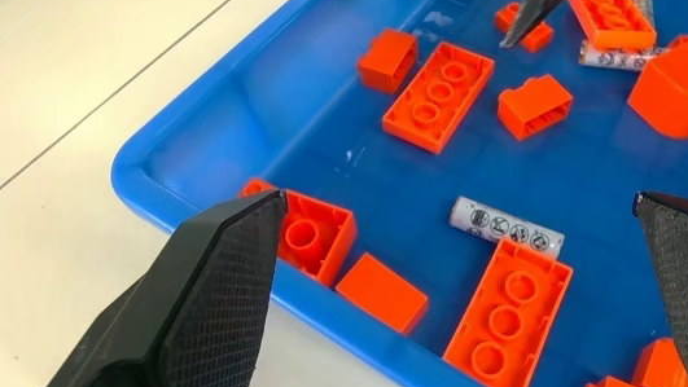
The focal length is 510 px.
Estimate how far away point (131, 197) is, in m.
0.158
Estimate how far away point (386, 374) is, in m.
0.129
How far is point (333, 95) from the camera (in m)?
0.252
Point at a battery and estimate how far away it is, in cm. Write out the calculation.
Location: (473, 218)
Edges: (453, 210), (559, 250)
Apparent span = √((559 − 453)² + (250 − 210)²) = 113 px
True span ≈ 4.5 cm
Distance from the camera = focal length × true span ÷ apparent span = 510 × 4.5 ÷ 113 = 20.3 cm
